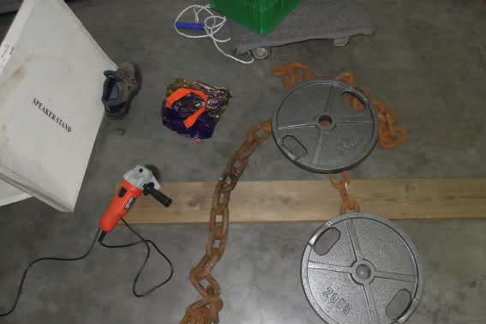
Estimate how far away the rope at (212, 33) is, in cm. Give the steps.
Edges: (174, 20), (254, 58)
Physical size ~ 44.7 cm
Apparent size = sqrt((254 - 174)**2 + (58 - 20)**2) = 89 px
Focal length ~ 380 px
Distance = focal length * physical size / apparent size = 380 * 44.7 / 89 = 190.9 cm
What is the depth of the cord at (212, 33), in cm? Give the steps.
Edges: (174, 20), (254, 58)
Physical size ~ 44.9 cm
Apparent size = sqrt((254 - 174)**2 + (58 - 20)**2) = 89 px
Distance = focal length * physical size / apparent size = 380 * 44.9 / 89 = 191.7 cm
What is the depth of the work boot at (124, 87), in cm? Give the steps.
Edges: (121, 63), (121, 116)
Physical size ~ 24.4 cm
Apparent size = 116 - 63 = 53 px
Distance = focal length * physical size / apparent size = 380 * 24.4 / 53 = 174.9 cm
